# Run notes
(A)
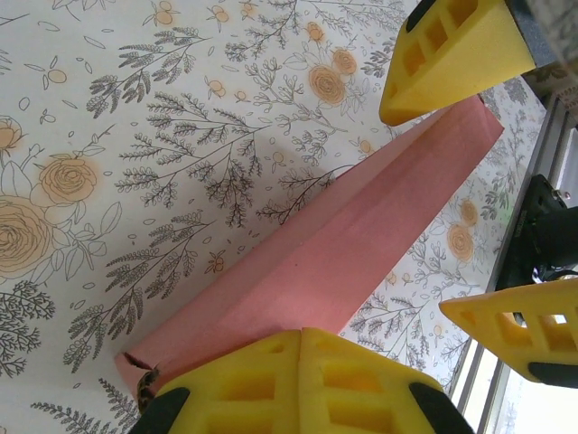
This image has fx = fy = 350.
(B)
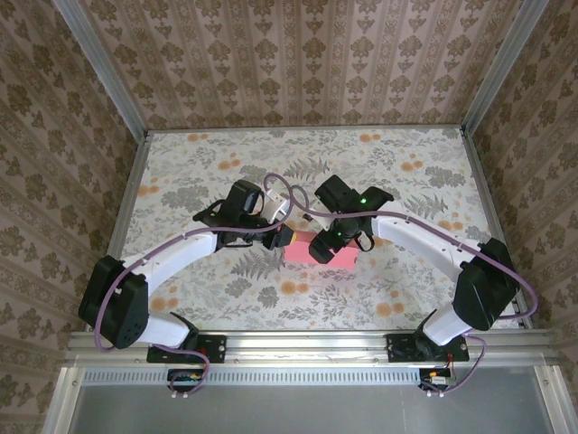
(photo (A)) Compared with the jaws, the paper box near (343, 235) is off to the right.
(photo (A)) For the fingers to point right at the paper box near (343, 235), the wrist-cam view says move up.
